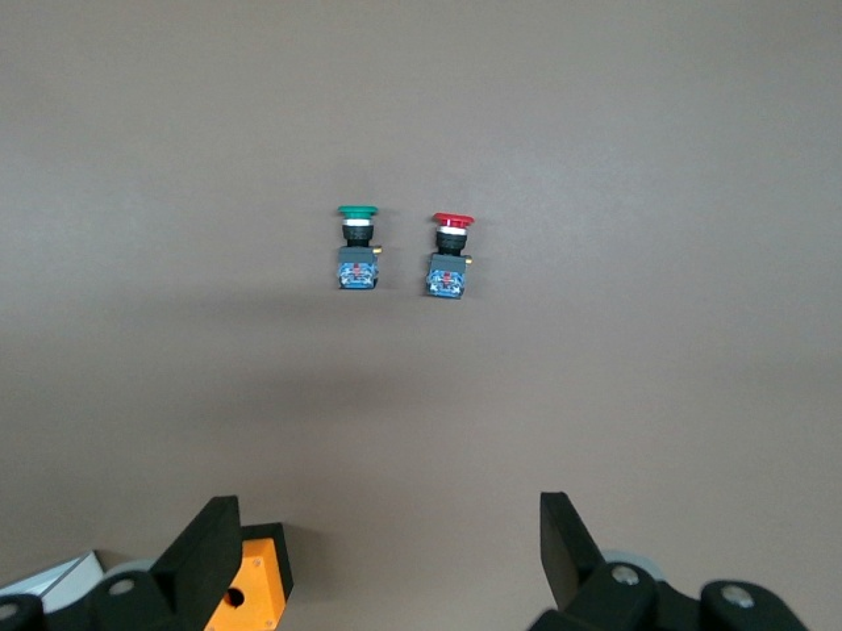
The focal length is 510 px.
### Estimate the left/right move needed to align the gripper with the orange box at (249, 592). Tell me briefly.
Something like 15.5 cm left.

### Looking through the gripper camera, what's the vertical distance between the gripper's aim line and the green button at (357, 246)? Answer in a sentence.
It's 8.9 cm up.

### Please report the left/right offset of the green button at (357, 246) from the gripper. Tell me briefly.
Close to 4.9 cm left.

### how far is the orange box at (249, 592) in front of gripper along the direction its pointing
Tell me briefly.
29.8 cm.

